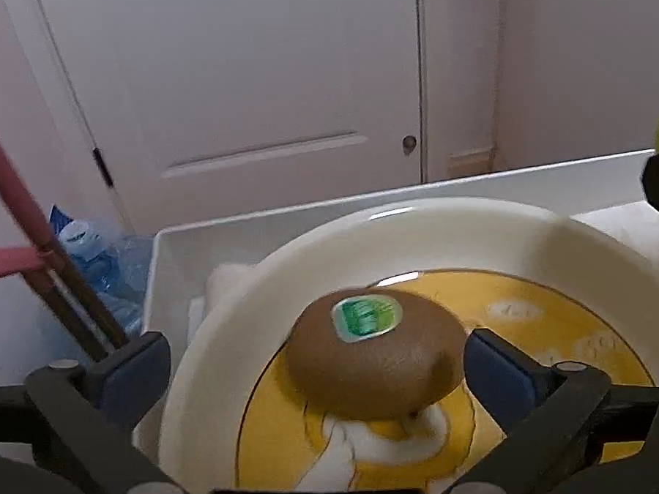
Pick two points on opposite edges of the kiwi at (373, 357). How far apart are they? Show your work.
Real span ~ 4.7 cm
Edges: (367, 422), (380, 288)
Span in pixels = sqrt((380 - 367)**2 + (422 - 288)**2) = 135 px
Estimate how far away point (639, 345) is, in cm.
18.9
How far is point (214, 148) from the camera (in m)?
1.238
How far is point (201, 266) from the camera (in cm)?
23.3
